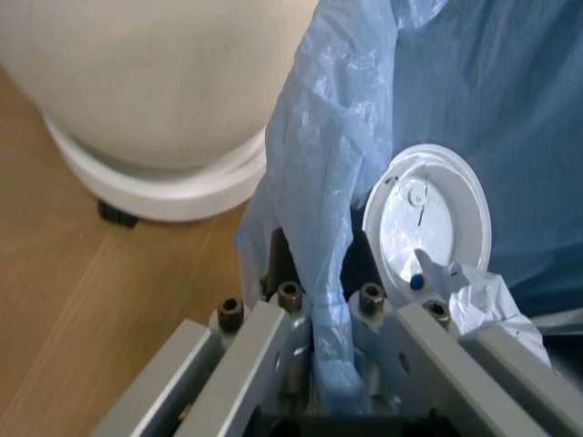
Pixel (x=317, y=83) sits 10.7 cm from the camera.
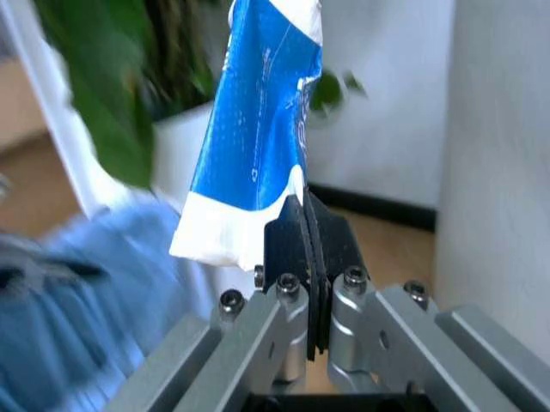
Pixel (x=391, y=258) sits 76.4 cm from the camera.
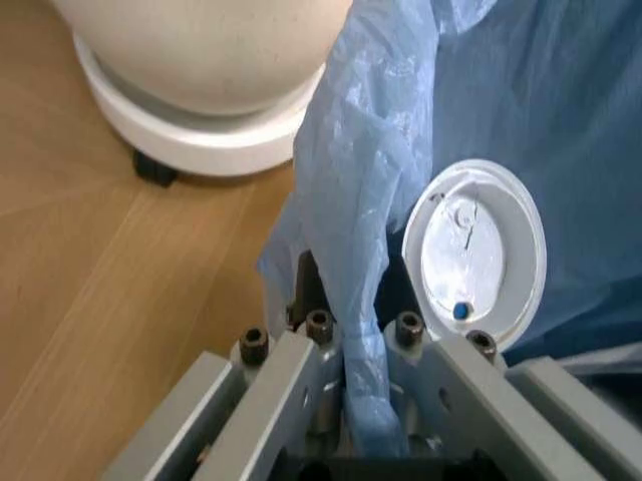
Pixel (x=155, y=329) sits 41.2 cm from the camera.
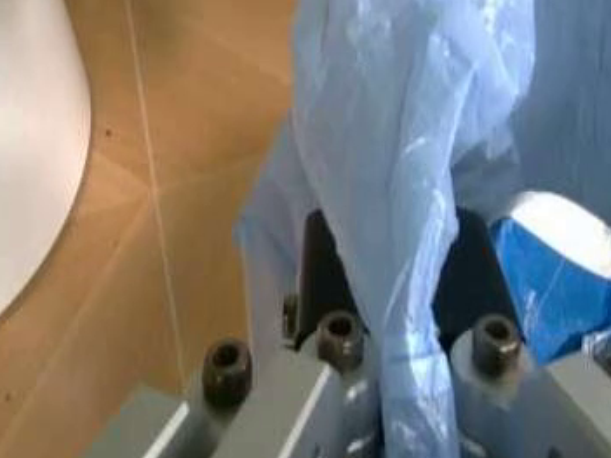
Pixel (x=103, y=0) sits 60.8 cm from the camera.
